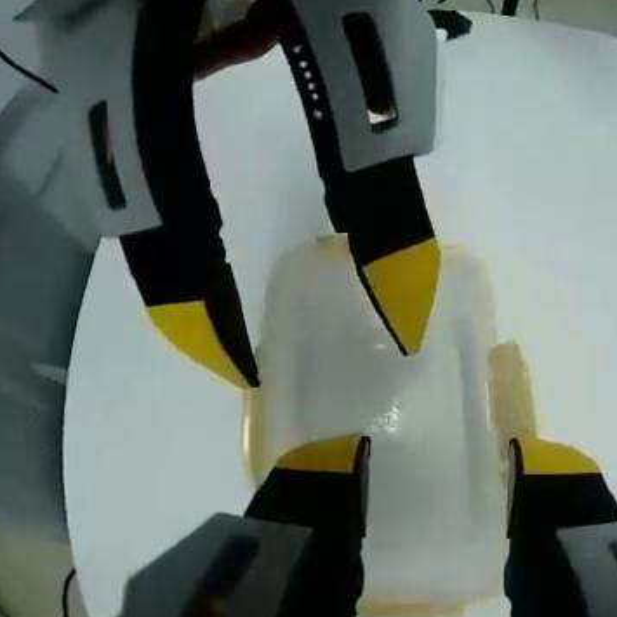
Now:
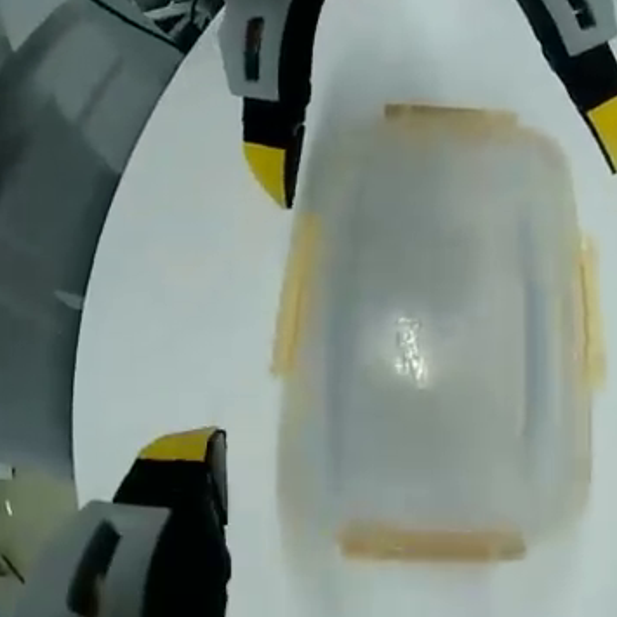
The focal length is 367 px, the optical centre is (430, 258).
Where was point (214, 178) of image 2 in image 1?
hidden
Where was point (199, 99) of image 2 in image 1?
hidden
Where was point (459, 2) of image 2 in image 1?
hidden
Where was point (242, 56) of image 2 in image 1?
moved
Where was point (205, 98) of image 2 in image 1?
hidden
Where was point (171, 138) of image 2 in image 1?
hidden
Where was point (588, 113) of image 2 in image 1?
moved
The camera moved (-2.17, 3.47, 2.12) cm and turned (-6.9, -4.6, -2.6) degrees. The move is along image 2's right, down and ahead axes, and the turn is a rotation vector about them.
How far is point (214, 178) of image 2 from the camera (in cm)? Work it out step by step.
Same point in image 1: hidden, so can't triangulate
Estimated depth ≈ 23.0 cm
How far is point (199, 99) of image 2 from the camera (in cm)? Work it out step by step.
Same point in image 1: hidden, so can't triangulate
Estimated depth ≈ 26.4 cm
